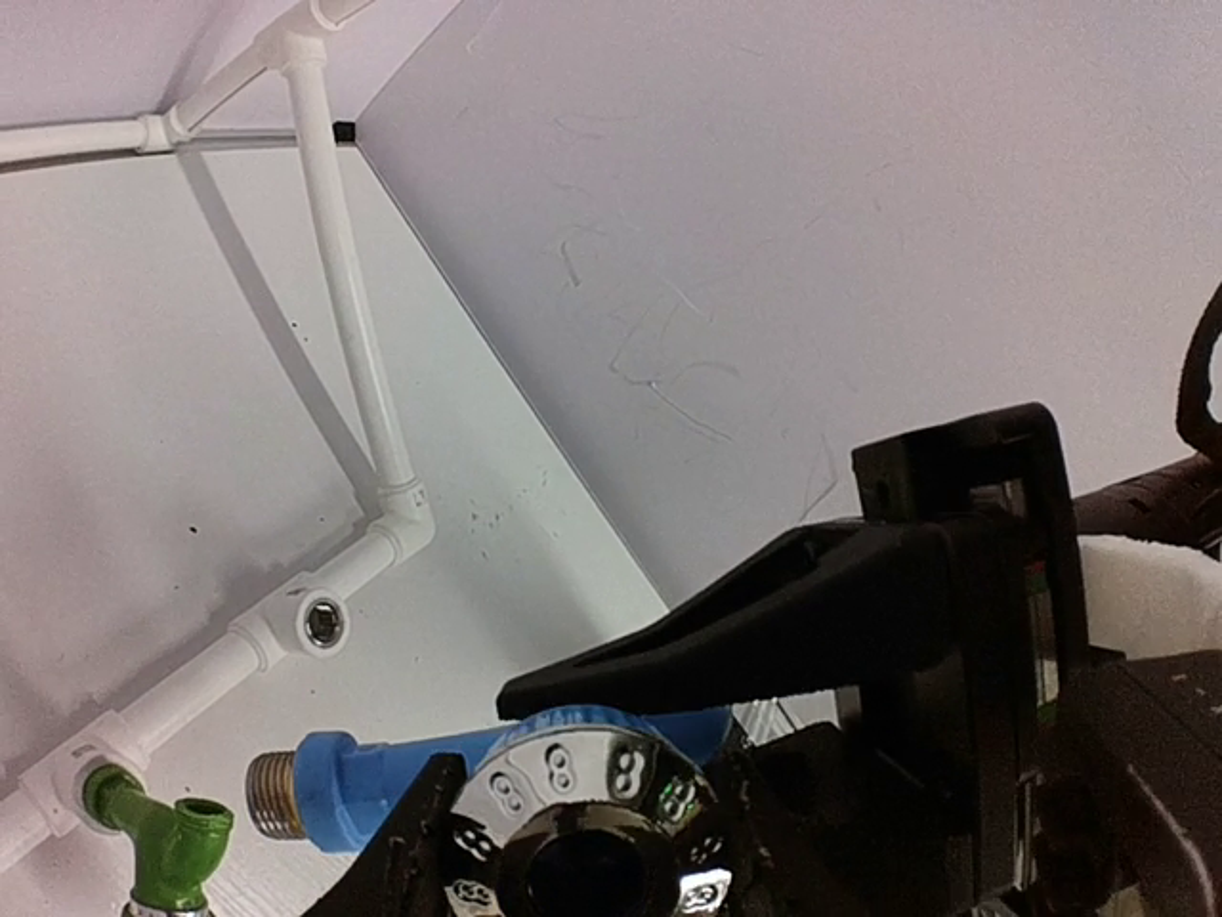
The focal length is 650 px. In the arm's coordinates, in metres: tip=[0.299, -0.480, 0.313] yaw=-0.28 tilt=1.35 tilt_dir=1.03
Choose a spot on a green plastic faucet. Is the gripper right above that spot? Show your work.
Green plastic faucet: at (180, 841)
Spot straight below the gripper: (154, 833)
Offset right in the picture ≈ -0.019 m, ignoring height (the point only appears right of the landing spot because of the viewpoint)
Offset up in the picture ≈ -0.011 m
Picture right, in the arm's axes = (cos(yaw), sin(yaw)) = (cos(-0.28), sin(-0.28)) = (0.961, -0.276)
Picture up, in the arm's axes = (-sin(yaw), cos(yaw)) = (0.276, 0.961)
Move = offset right · picture right + offset up · picture up = -0.019 · (0.961, -0.276) + (-0.011) · (0.276, 0.961) = (-0.021, -0.005) m
New position = tip + move = (0.299, -0.480) + (-0.021, -0.005) = (0.278, -0.485) m
Length of the move = √((-0.021)² + (-0.005)²) = 0.022 m
Lined up (within 0.02 m)? 0.022 ≥ 0.02, so no
